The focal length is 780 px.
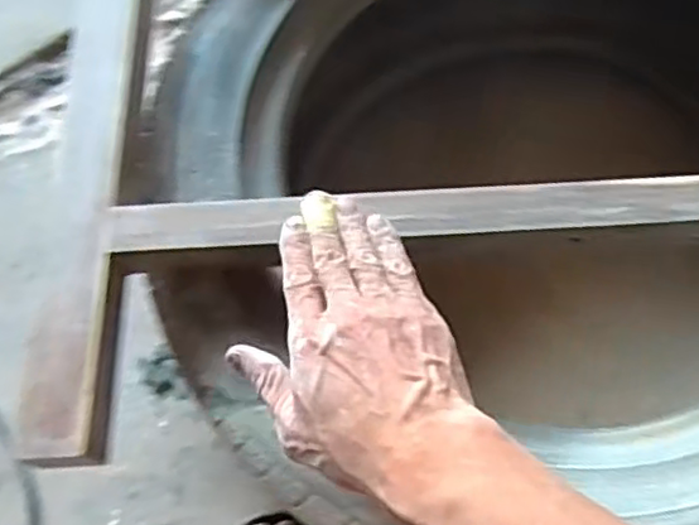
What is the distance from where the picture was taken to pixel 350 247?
45.0 cm

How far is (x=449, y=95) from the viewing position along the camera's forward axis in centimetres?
84.3

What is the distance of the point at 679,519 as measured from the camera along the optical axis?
43.0 centimetres

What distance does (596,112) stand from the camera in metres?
0.828

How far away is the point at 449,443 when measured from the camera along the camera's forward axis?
1.114 ft

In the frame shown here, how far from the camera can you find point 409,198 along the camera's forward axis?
1.557ft

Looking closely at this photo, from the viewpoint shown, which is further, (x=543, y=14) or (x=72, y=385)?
(x=543, y=14)

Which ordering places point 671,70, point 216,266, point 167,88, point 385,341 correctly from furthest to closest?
point 671,70
point 167,88
point 216,266
point 385,341

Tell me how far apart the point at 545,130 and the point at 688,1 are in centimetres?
19.3

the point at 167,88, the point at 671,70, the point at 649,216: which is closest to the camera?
the point at 649,216

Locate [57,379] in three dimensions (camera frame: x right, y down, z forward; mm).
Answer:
(-162, 65, 457)

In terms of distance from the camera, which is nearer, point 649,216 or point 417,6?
point 649,216

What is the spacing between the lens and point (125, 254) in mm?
488

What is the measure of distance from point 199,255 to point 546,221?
21.7 centimetres

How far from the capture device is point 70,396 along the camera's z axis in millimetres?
454

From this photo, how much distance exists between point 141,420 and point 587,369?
382 mm

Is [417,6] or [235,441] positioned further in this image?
[417,6]

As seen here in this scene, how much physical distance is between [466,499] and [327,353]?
107 mm

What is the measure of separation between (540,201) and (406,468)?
0.200 meters

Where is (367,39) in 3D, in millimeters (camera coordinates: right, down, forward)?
(20, -232, 809)

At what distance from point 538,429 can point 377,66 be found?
46.7cm

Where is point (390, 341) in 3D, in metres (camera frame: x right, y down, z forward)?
(0.021, 0.039, 0.389)

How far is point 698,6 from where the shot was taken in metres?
0.750
